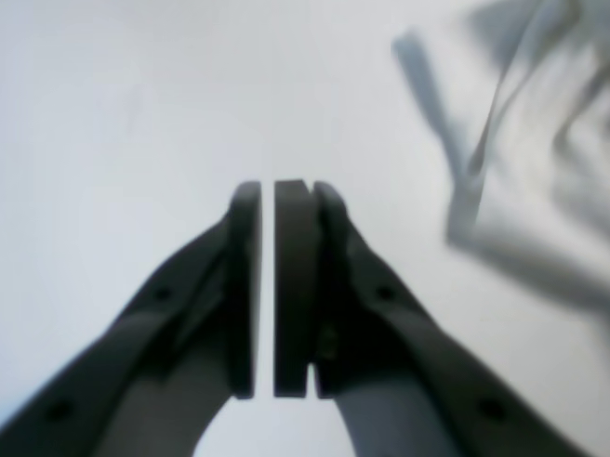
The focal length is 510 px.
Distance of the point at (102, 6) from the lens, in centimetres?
25.0 centimetres.
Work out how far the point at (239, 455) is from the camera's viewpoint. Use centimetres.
21.6 centimetres.
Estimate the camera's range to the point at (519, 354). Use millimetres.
223 millimetres.
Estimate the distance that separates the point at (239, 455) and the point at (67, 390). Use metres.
0.172 metres.
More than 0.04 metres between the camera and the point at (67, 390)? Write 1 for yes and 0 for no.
1
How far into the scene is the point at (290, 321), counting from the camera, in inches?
3.8 inches.
